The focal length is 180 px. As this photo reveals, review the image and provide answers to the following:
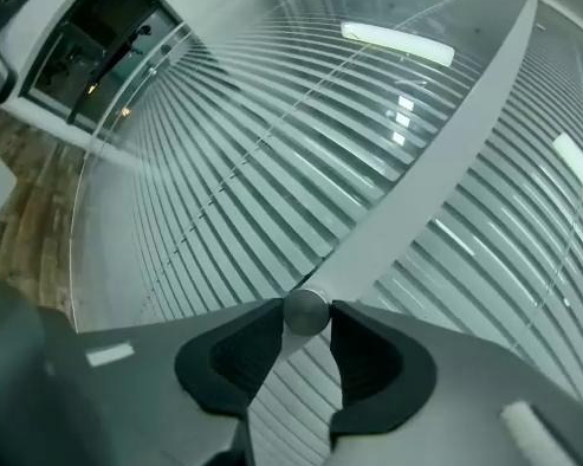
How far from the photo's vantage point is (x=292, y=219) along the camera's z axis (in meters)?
0.165

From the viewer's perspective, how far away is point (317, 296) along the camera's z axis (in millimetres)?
106

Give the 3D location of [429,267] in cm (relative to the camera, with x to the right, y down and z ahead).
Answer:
(10.2, 2.8, 11.0)

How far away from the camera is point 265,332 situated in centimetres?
8.7

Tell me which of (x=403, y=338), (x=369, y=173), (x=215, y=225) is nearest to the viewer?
(x=403, y=338)

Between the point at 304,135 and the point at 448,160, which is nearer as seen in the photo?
the point at 448,160

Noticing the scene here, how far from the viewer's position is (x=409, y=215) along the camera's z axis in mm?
107

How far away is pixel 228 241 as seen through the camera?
194 millimetres

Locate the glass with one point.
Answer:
[393, 43]

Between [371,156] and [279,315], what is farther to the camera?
[371,156]

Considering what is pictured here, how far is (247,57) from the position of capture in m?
0.254

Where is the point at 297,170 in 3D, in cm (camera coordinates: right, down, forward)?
(0.5, -6.2, 17.1)

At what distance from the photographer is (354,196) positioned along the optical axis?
0.146 meters

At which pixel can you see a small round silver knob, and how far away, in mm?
(306, 311), 107 mm

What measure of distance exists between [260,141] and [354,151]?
0.374ft

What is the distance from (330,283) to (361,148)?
12.4 centimetres

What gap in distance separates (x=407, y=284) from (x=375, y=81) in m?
0.221

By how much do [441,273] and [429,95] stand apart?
0.183 meters

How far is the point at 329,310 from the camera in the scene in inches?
4.12
